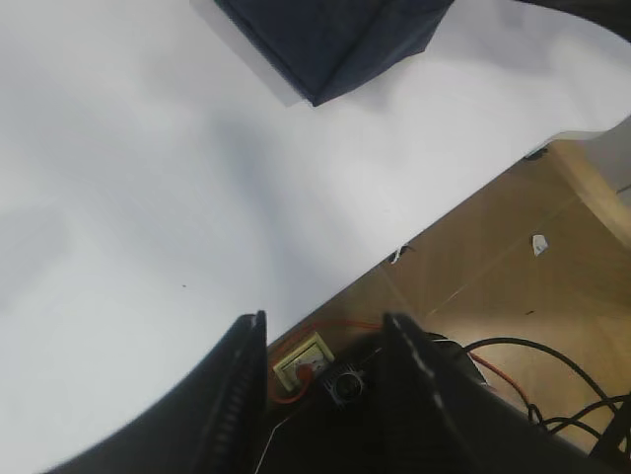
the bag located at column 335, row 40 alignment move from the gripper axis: 1 centimetre right / 7 centimetres up
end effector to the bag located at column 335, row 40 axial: 21 centimetres
